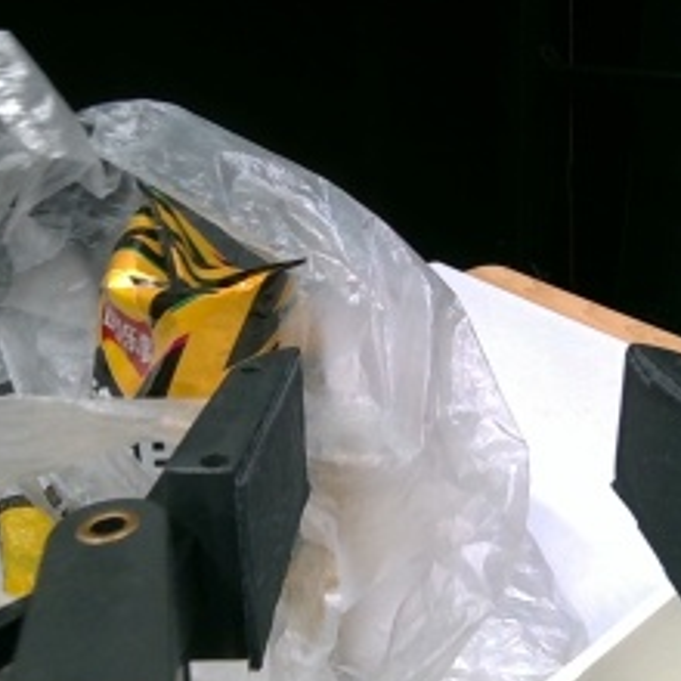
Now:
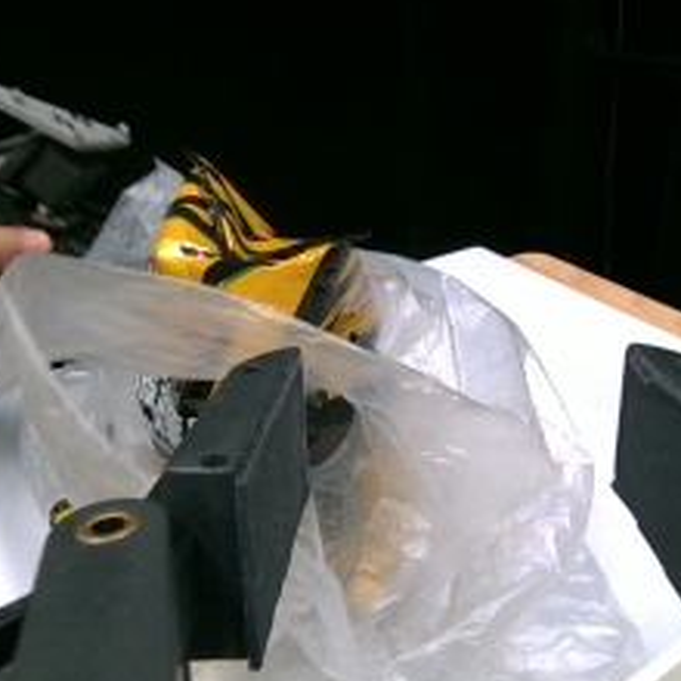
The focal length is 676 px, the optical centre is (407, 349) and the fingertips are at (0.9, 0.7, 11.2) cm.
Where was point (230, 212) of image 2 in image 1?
[181, 242]
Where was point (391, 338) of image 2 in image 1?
[339, 354]
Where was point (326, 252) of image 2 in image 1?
[264, 279]
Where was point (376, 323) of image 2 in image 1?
[320, 341]
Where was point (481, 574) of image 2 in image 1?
[434, 575]
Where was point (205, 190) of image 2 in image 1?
[156, 221]
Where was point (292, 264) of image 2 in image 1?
[232, 292]
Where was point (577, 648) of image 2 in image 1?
[528, 649]
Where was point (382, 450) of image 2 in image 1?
[334, 462]
